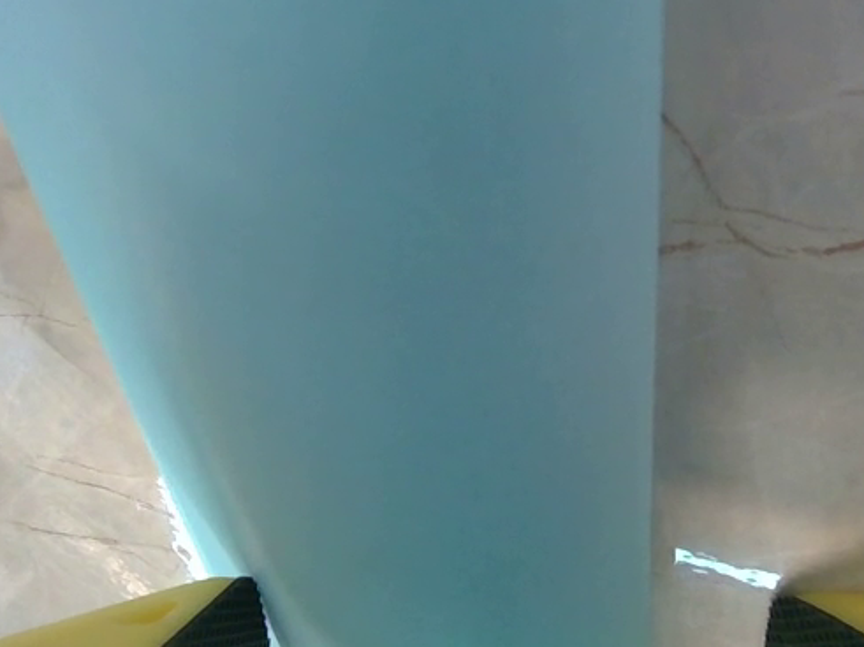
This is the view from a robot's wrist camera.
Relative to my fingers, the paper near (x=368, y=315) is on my left.
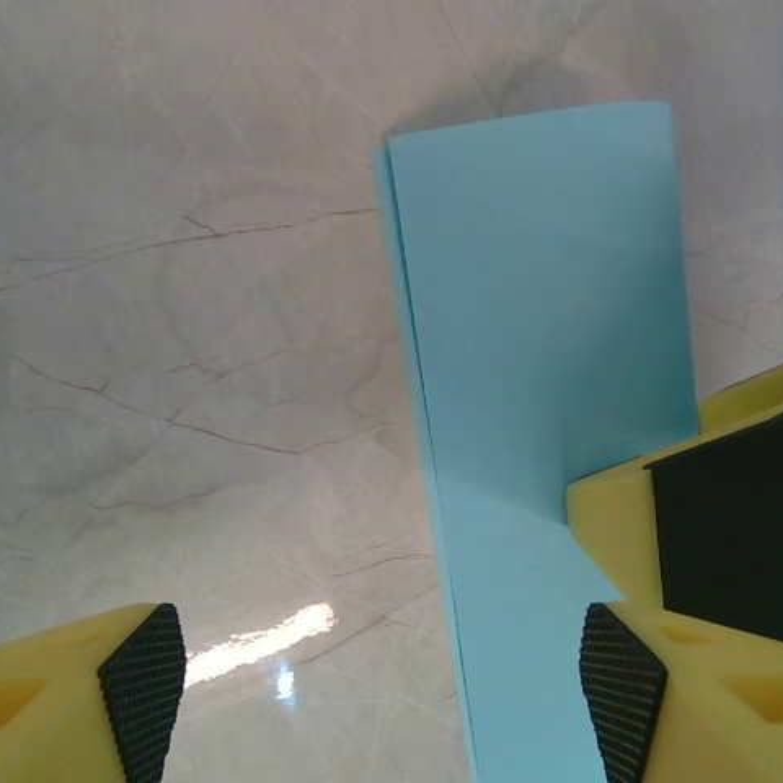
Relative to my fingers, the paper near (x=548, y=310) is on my right.
